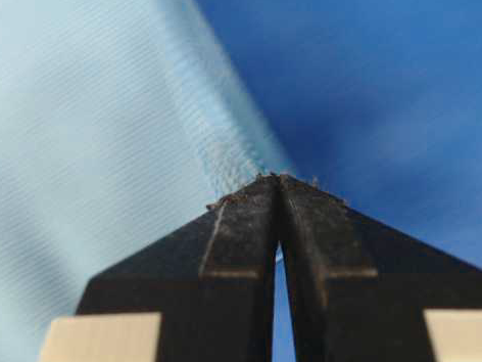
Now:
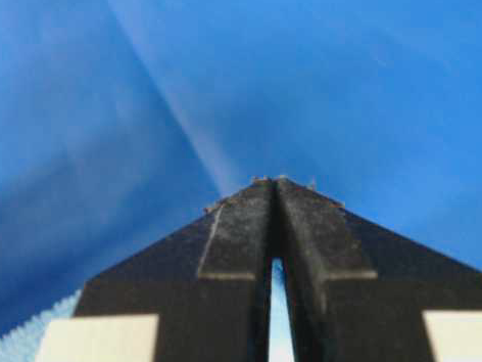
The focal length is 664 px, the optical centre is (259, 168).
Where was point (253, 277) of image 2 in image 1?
on the gripper
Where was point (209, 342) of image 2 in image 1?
on the gripper
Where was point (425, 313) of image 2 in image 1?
on the gripper
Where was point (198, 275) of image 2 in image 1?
on the gripper
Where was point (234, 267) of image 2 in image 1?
on the gripper
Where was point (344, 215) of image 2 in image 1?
on the gripper
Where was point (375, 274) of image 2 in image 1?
on the gripper
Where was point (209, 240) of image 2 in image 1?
on the gripper
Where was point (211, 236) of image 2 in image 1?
on the gripper
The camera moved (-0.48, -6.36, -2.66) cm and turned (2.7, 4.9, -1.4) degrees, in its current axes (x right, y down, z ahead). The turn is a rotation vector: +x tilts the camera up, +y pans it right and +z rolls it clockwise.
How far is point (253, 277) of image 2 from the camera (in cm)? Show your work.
Same point in image 1: it moves with the camera, so can't triangulate
Estimated depth ≈ 9.2 cm
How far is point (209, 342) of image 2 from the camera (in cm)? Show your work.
Same point in image 1: it moves with the camera, so can't triangulate
Estimated depth ≈ 7.7 cm
